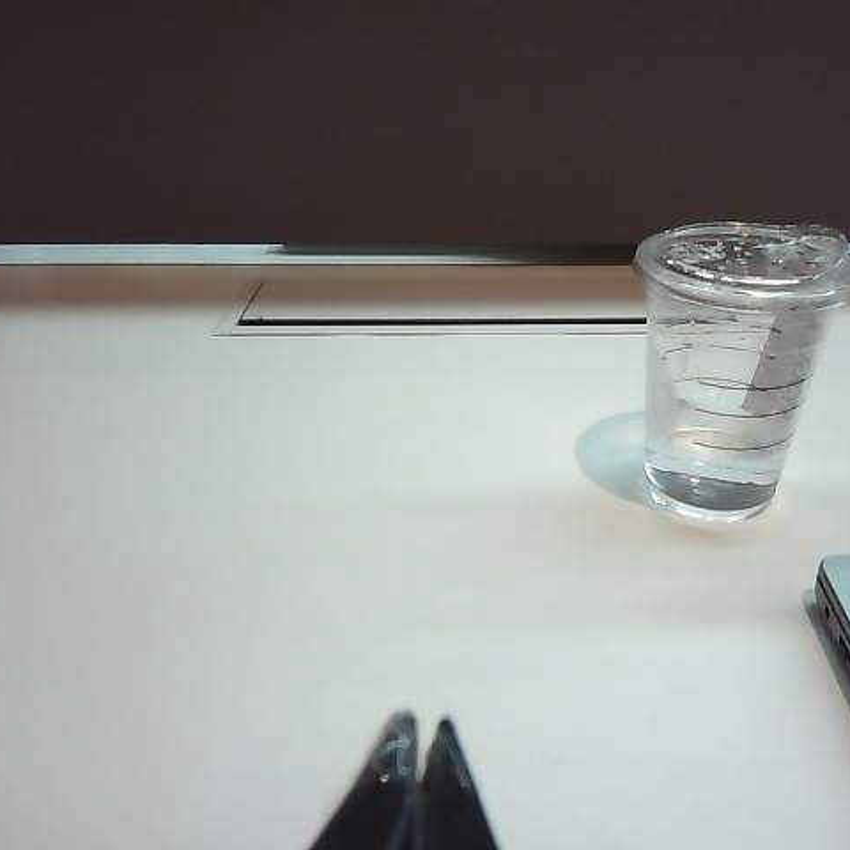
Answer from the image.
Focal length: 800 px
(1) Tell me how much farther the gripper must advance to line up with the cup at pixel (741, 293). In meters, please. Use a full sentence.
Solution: The forward distance from the fingertips along the approach axis to the cup at pixel (741, 293) is 0.250 meters.
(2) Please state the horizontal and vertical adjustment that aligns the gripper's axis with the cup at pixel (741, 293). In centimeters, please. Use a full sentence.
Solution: To line the gripper up with the cup at pixel (741, 293) in its own frame, it should move 10.4 centimeters to the right and 3.2 centimeters down.
